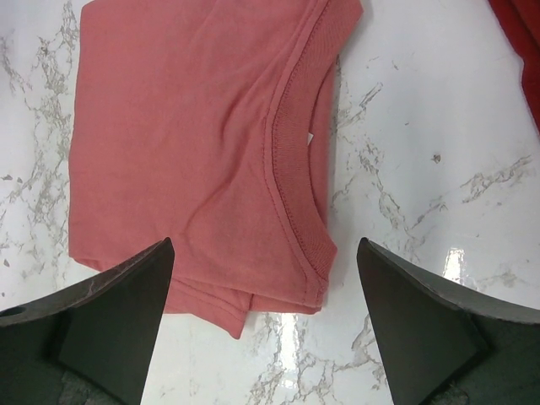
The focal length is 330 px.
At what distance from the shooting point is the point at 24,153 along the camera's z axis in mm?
342

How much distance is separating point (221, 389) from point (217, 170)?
6.42 inches

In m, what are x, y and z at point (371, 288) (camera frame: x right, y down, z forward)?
(0.041, 0.034, 0.132)

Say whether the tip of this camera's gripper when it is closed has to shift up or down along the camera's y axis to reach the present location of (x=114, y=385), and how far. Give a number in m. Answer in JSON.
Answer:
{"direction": "down", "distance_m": 0.031}

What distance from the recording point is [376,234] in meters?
0.207

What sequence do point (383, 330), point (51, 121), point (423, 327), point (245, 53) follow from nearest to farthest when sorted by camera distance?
point (423, 327)
point (383, 330)
point (245, 53)
point (51, 121)

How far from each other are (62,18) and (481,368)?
1.376 ft

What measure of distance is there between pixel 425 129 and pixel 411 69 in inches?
1.52

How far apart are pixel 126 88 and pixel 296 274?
201 millimetres

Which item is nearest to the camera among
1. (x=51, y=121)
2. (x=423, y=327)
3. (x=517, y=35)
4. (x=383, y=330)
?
(x=423, y=327)

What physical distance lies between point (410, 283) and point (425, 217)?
0.114 meters

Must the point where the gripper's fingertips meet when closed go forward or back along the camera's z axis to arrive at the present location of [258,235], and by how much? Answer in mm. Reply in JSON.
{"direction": "forward", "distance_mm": 67}

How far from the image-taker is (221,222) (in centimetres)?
22.7

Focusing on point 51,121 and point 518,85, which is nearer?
point 518,85

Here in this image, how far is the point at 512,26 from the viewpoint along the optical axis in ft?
0.585

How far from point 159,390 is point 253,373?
89 millimetres

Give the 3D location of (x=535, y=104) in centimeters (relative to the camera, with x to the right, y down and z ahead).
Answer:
(14.3, -5.3, 17.5)

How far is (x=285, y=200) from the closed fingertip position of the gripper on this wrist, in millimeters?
65

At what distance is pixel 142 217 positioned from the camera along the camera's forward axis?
0.867 ft

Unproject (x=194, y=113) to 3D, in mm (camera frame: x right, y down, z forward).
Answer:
(-54, -66, 241)

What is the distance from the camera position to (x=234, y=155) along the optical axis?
0.221 meters

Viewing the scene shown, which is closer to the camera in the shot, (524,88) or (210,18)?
(524,88)

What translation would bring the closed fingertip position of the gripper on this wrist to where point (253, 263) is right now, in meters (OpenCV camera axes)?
(-0.008, 0.019, 0.067)

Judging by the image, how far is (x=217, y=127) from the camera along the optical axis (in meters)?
0.229

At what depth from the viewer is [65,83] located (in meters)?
0.321

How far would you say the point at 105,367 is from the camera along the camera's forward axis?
3.51 inches

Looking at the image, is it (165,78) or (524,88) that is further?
(165,78)
